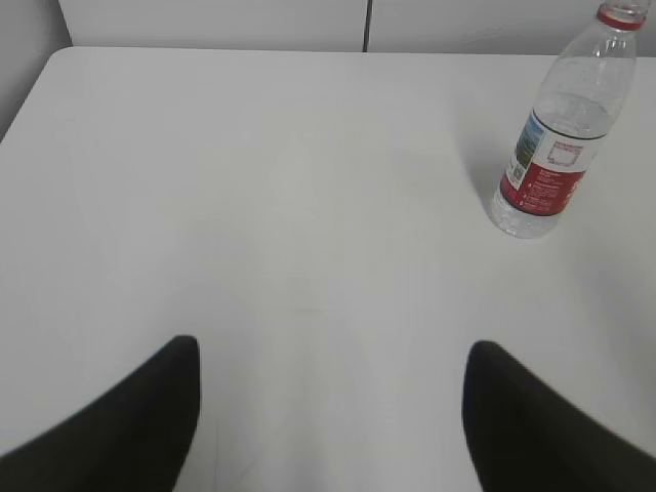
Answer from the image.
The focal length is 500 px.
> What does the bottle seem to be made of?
The bottle seems to be made of clear plastic.
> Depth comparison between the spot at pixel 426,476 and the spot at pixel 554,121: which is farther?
the spot at pixel 554,121
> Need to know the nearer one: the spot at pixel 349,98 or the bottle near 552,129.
the bottle near 552,129
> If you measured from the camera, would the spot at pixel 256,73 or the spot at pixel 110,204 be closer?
the spot at pixel 110,204
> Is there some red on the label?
Yes, part of the label is red.
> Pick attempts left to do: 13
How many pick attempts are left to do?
There are 13 pick attempts left to do.
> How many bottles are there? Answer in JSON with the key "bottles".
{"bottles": 1}
